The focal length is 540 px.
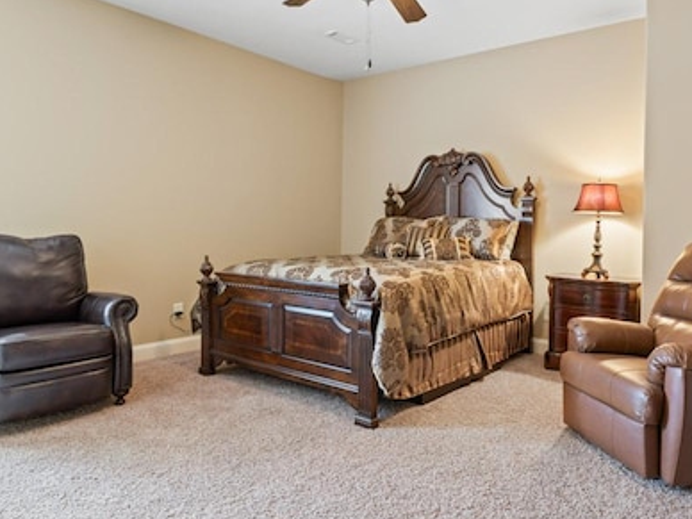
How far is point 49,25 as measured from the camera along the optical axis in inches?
154

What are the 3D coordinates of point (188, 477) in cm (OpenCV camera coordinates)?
(-68, 95, 249)

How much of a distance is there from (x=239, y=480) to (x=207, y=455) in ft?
1.09

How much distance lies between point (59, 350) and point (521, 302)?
3.32m

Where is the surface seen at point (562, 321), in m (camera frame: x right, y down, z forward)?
(1.71, 0.49, 4.10)

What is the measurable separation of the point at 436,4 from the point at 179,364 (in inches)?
133

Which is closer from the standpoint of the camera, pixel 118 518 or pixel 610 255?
pixel 118 518

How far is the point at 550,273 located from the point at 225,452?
10.2 feet

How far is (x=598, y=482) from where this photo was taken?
231 centimetres

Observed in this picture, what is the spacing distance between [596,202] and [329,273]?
2.13 m

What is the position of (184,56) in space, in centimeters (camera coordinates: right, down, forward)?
(-136, -174, 466)

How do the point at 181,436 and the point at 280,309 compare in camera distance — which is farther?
the point at 280,309

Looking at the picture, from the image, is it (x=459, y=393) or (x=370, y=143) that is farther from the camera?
(x=370, y=143)

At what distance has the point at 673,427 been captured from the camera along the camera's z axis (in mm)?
2125

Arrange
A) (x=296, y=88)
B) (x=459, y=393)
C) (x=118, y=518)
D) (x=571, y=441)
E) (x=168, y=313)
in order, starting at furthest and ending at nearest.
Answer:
(x=296, y=88)
(x=168, y=313)
(x=459, y=393)
(x=571, y=441)
(x=118, y=518)

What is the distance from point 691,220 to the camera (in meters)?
3.22

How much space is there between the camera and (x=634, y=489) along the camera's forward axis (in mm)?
2232

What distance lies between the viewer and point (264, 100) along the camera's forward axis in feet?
17.5

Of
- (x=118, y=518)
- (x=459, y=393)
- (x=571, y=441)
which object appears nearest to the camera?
(x=118, y=518)

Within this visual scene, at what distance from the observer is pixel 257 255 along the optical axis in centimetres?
539

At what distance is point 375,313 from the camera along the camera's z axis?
10.2 ft

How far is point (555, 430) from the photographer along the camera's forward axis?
2.89 metres

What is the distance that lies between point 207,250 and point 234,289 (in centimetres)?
115
